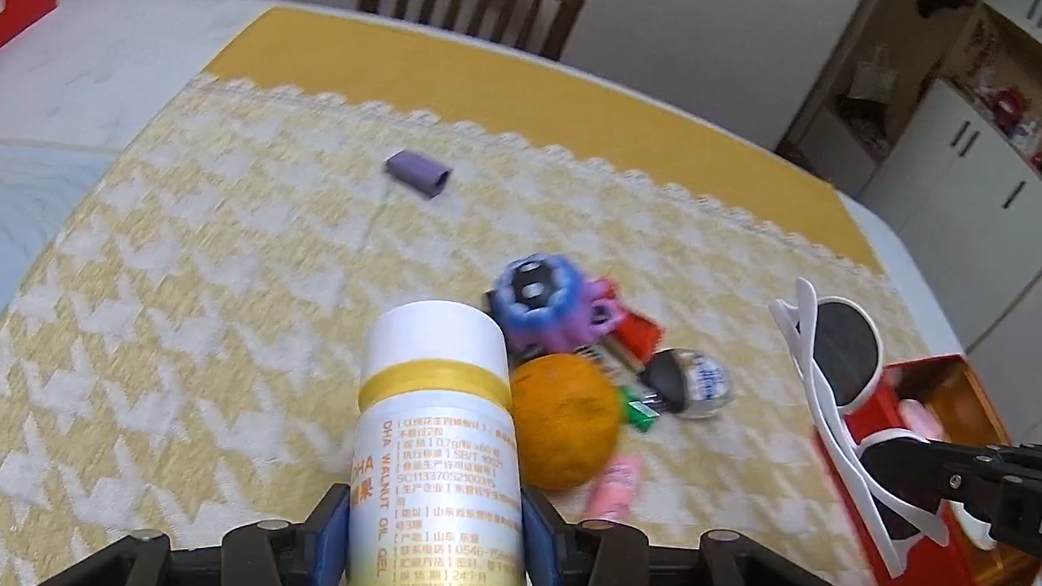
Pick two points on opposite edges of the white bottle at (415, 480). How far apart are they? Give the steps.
True span: about 4.0 cm
Endpoints: (351, 480), (519, 480)
Span in the image = 519 - 351 = 168 px
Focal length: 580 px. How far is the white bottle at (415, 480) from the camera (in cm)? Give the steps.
Distance = focal length * true span / span in the image = 580 * 4.0 / 168 = 13.8 cm
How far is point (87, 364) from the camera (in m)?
0.222
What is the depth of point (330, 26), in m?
0.475
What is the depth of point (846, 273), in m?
0.442
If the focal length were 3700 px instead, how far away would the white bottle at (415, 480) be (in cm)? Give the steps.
Distance = focal length * true span / span in the image = 3700 * 4.0 / 168 = 88.1 cm
